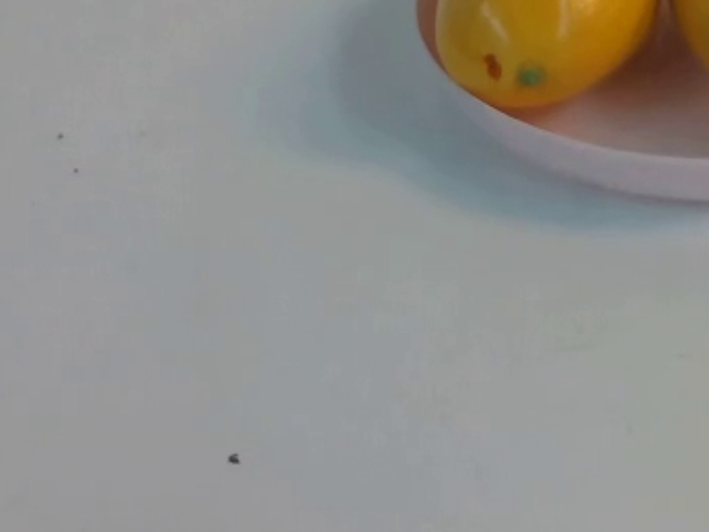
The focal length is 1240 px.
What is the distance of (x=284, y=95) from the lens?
0.401 meters

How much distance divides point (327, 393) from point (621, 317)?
0.075 m

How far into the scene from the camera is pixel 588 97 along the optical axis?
0.375 metres

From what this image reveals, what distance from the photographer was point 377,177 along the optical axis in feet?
1.185

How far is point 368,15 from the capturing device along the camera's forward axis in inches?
17.14

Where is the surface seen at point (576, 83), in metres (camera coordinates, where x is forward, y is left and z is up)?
(0.341, -0.061, 0.050)

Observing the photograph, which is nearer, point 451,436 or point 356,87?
point 451,436

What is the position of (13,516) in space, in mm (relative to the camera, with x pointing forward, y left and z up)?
(278, 75, -55)

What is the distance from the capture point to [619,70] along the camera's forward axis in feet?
1.258

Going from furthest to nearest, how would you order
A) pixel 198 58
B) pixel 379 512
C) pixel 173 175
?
pixel 198 58, pixel 173 175, pixel 379 512

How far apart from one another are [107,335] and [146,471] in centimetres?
5.0

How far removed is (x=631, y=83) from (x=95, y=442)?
194 millimetres

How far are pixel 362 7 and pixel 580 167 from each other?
0.137 meters

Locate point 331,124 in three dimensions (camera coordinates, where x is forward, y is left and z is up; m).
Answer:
(0.385, 0.007, 0.043)

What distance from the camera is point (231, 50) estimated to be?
0.427 meters

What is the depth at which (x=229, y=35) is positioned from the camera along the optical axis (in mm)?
434

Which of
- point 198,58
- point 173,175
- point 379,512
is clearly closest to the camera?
point 379,512

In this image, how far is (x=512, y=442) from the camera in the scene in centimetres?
27.7

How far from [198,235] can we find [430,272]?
0.068 m

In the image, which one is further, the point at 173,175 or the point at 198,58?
the point at 198,58

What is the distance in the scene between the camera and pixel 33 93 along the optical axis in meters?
0.418

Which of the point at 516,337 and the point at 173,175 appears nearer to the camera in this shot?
the point at 516,337

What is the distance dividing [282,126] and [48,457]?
0.455ft
